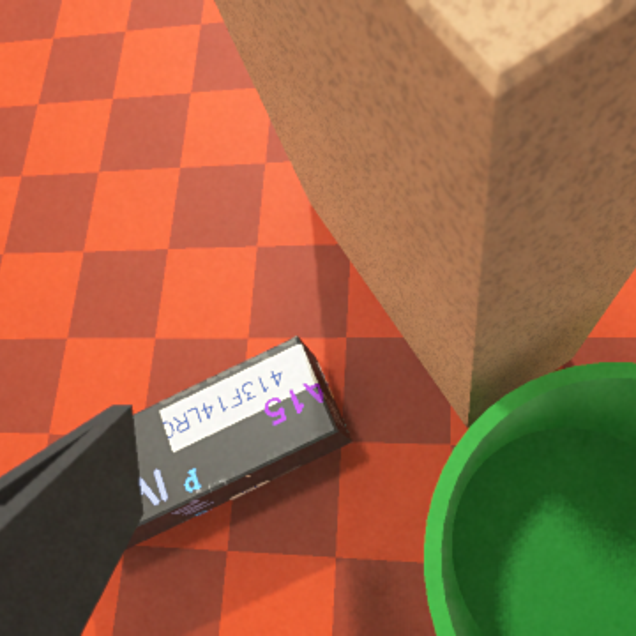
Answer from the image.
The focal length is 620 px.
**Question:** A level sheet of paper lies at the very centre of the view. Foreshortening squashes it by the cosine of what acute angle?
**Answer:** 22 degrees

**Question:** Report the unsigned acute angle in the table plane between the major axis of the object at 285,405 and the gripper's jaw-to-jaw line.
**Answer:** 26 degrees

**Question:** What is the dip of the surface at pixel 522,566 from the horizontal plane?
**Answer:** 0 degrees

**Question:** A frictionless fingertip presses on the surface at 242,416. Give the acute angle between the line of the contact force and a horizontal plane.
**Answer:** 90 degrees

